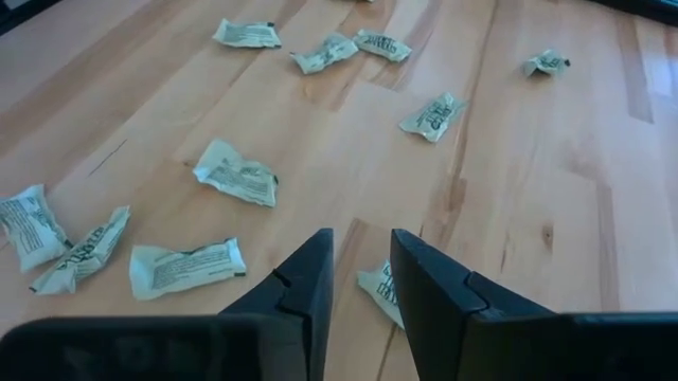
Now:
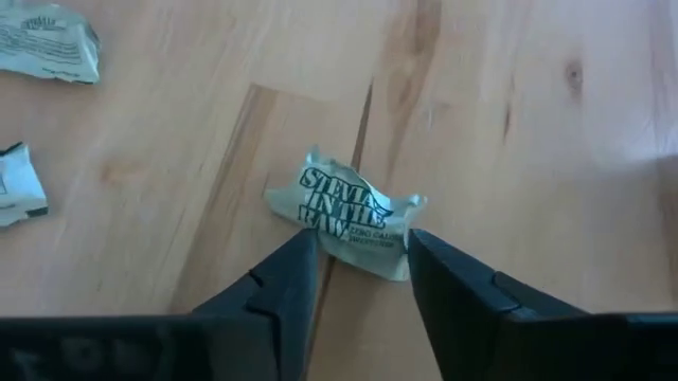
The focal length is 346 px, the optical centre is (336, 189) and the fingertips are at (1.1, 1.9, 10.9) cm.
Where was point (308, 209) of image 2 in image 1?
[385, 286]
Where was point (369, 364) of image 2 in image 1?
out of view
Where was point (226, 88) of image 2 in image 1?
[340, 218]
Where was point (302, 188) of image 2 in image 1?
[384, 275]
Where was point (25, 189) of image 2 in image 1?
[237, 261]
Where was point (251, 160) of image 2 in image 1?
[352, 260]
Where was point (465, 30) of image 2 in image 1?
[480, 200]
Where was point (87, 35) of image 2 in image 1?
[273, 180]
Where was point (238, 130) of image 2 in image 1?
[346, 242]
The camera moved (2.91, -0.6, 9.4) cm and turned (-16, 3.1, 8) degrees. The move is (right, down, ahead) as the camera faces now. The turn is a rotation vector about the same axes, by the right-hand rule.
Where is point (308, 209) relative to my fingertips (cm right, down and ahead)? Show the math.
Match in image 1: (385, 286)
Lens distortion: small
Without the rotation = (385, 286) rotated by (16, -3.1, -8) degrees = (370, 181)
Shift in x = 370 − 308 = 62 px
Pixels from centre = 370 − 336 = 34 px
Depth = (focal length × move right − pixels from centre × move ahead) / shift = (346 × 2.91 − 34 × 9.4) / 62 = (1006.86 − 319.6) / 62 = 687.26 / 62 = 11.1 cm
Right of the camera = (x − centre x) × depth / focal length = (308 − 336) × 11.1 / 346 = -0.9 cm
Down from the camera = (y − centre y) × depth / focal length = (209 − 189) × 11.1 / 346 = 0.6 cm
Offset = (right, down, depth) − fingertips = (-0.9, 0.6, 11.1) − (1.1, 1.9, 10.9) = (-2.0, -1.3, 0.2) cm
Between the fingers? maybe
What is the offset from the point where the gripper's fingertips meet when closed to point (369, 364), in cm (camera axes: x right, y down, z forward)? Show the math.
Match in image 1: out of view, so can't triangulate
Estimated depth ≈ 10.4 cm
Right of the camera = (x − centre x) × depth / focal length = (369 − 336) × 10.4 / 346 = 1.0 cm
Down from the camera = (y − centre y) × depth / focal length = (364 − 189) × 10.4 / 346 = 5.3 cm
Offset = (right, down, depth) − fingertips = (1.0, 5.3, 10.4) − (1.1, 1.9, 10.9) = (-0.1, 3.4, -0.5) cm
Between the fingers? no
